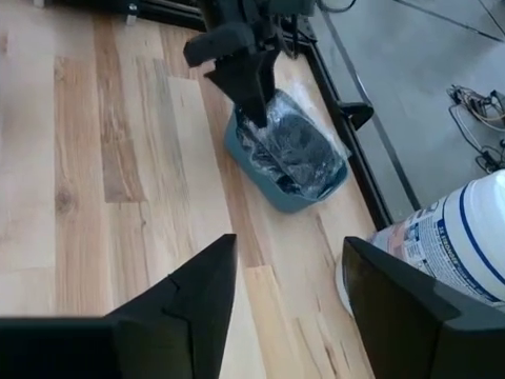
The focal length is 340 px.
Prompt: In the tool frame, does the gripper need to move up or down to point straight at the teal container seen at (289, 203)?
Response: down

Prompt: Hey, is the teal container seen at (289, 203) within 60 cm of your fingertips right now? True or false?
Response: true

